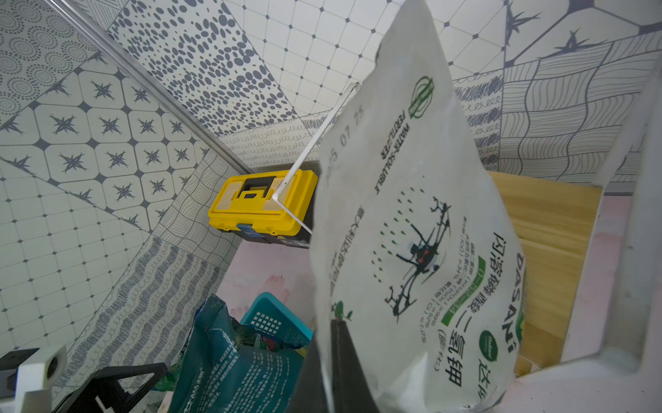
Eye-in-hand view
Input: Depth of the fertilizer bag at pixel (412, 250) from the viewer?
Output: 0.146 metres.
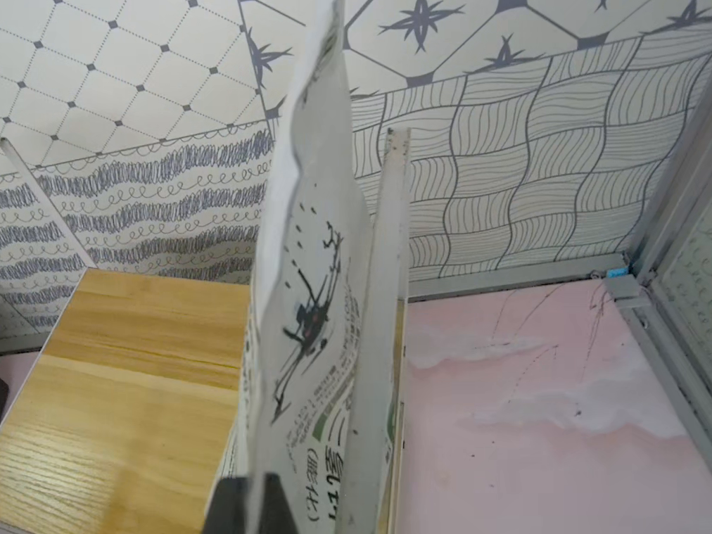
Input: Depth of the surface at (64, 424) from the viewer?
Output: 0.323 metres.
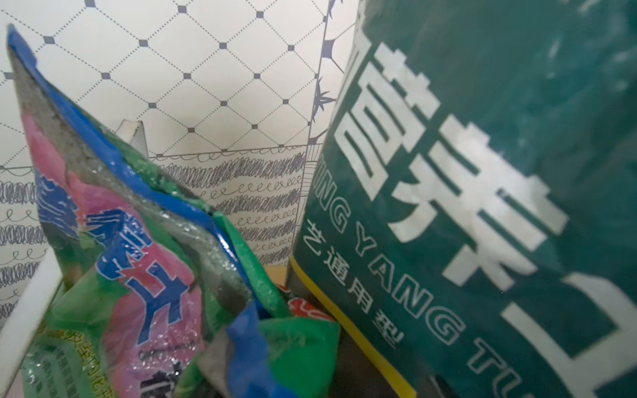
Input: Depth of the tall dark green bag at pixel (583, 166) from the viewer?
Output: 0.063 metres.
